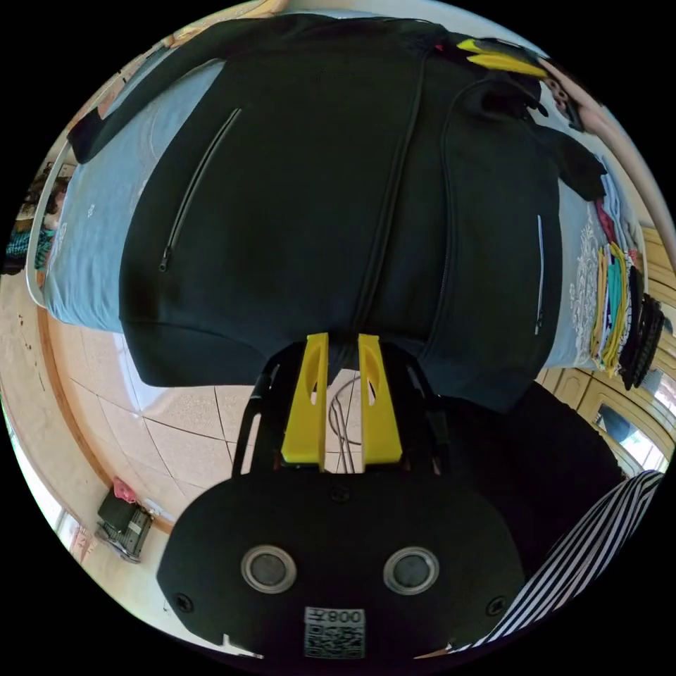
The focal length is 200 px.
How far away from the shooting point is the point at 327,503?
44 millimetres

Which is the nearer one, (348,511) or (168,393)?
(348,511)

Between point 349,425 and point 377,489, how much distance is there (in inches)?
35.67

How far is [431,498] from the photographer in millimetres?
43

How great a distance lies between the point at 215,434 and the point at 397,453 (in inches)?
43.65

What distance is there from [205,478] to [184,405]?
0.559m

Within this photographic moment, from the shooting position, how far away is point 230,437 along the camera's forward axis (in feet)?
2.788

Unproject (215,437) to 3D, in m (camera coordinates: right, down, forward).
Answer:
(-0.656, 0.483, 0.838)

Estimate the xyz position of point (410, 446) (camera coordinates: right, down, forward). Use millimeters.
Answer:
(26, 37, 64)

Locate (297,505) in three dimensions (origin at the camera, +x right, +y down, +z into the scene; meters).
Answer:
(-0.012, 0.044, 0.043)

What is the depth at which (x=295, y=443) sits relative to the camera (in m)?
0.065

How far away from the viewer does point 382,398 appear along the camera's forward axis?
8.3 cm

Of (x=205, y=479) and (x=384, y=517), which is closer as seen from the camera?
(x=384, y=517)

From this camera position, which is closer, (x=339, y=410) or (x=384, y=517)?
(x=384, y=517)

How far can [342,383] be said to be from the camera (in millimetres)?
827

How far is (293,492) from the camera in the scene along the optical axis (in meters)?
0.046

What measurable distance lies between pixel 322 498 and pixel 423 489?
0.030 m

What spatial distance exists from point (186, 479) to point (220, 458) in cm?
45.9

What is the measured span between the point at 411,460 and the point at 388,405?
26mm

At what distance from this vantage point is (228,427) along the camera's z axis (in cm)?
83.6

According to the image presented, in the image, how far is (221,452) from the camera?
86.2cm
